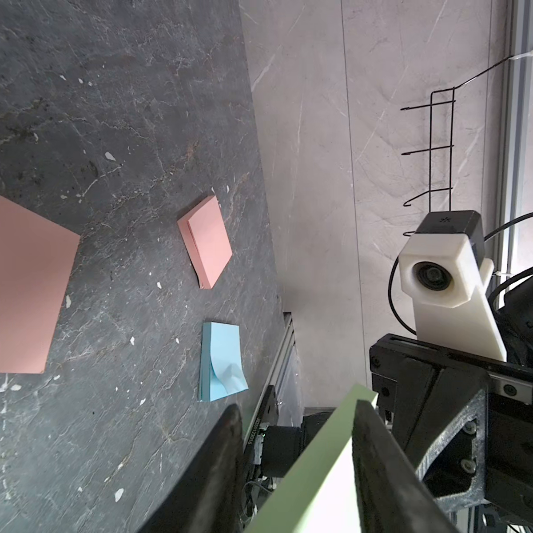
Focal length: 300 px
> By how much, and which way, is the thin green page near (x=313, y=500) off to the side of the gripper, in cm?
0.3 cm right.
